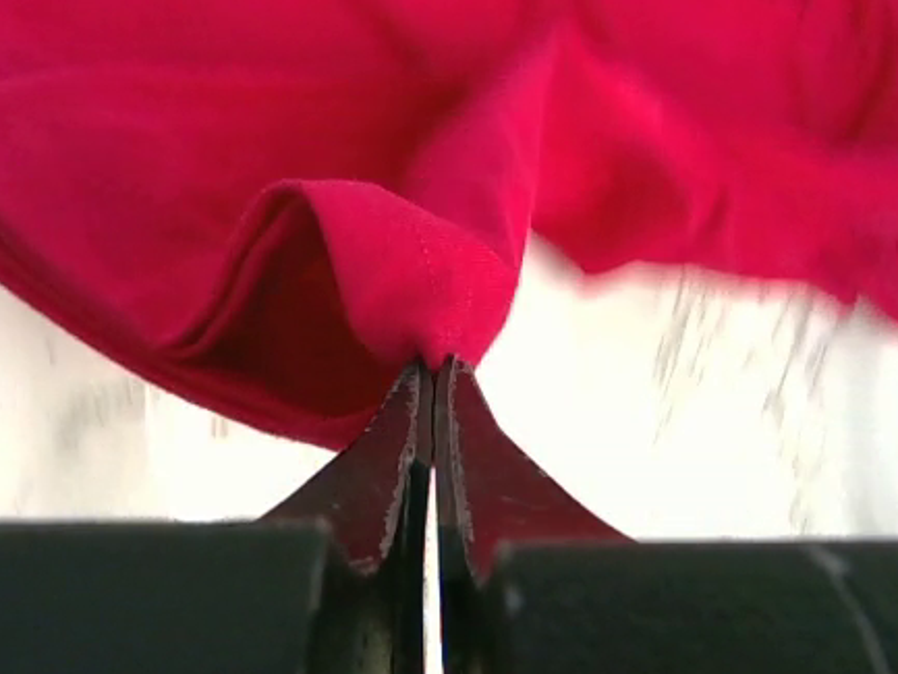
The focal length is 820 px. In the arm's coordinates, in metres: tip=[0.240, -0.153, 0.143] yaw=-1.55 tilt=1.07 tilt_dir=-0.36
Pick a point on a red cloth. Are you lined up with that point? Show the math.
Red cloth: pixel (245, 65)
Spot straight below the gripper: (301, 372)
Gap right in the picture ≈ 0.012 m, ignoring height (the point only appears left of the landing spot because of the viewpoint)
Gap up in the picture ≈ 0.100 m
Picture right, in the arm's axes = (cos(yaw), sin(yaw)) = (cos(-1.55), sin(-1.55)) = (0.021, -1.000)
Picture up, in the arm's axes = (-sin(yaw), cos(yaw)) = (1.000, 0.021)
Move = gap right × picture right + gap up × picture up = 0.012 × (0.021, -1.000) + 0.100 × (1.000, 0.021) = (0.100, -0.010) m
Target = tip + move = (0.240, -0.153) + (0.100, -0.010) = (0.340, -0.163) m
Length of the move = √(0.100² + (-0.010)²) = 0.100 m
Lined up (within 0.02 m)? 0.100 ≥ 0.02, so no
